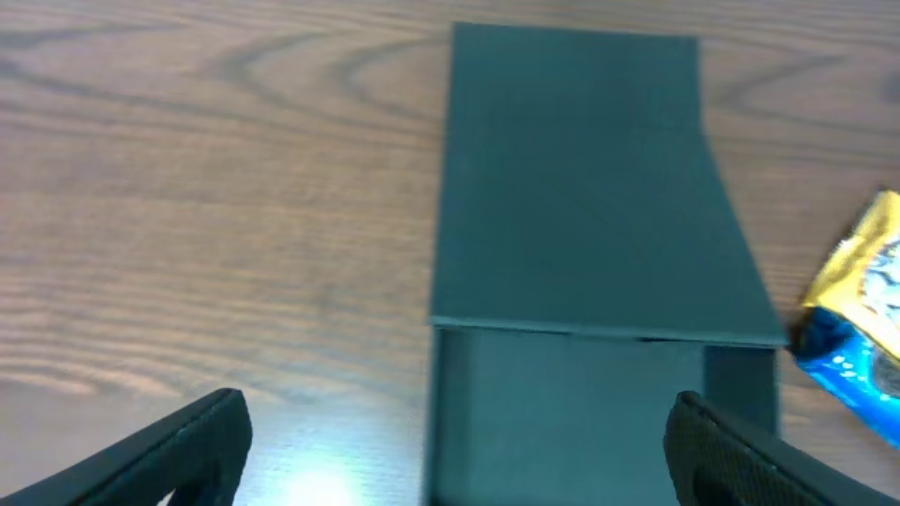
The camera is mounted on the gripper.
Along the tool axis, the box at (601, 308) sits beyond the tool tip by 15.3 cm.
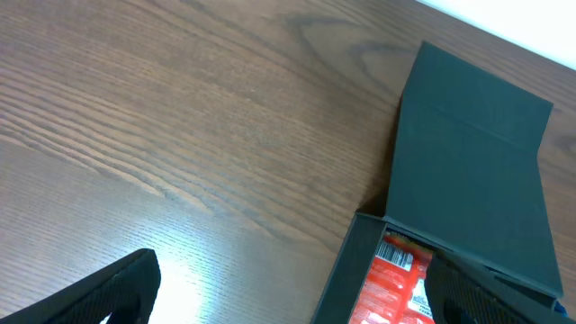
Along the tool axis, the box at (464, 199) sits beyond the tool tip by 19.9 cm.
